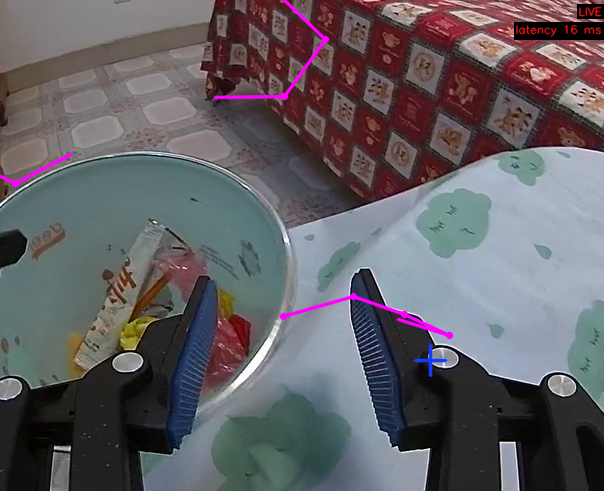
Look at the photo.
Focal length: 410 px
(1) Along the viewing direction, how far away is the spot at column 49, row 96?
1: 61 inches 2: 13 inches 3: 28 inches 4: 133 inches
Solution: 1
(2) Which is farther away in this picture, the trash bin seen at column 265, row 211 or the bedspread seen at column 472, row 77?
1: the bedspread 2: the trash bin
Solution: 1
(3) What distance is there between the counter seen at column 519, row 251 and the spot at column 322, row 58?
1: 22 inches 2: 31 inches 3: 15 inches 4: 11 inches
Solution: 2
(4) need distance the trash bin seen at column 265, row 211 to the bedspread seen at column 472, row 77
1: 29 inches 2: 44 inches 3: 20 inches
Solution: 3
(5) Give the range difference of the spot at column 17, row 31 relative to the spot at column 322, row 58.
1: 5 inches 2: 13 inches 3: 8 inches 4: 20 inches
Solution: 4
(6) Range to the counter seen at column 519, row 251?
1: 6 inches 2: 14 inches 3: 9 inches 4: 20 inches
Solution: 3
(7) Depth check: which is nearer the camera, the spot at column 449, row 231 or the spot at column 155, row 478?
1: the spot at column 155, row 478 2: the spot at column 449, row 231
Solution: 1
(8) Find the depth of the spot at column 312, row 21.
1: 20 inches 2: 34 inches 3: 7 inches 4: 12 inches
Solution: 2
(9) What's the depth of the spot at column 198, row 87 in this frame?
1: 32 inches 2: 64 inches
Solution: 2
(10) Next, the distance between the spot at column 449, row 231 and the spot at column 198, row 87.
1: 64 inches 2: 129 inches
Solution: 1
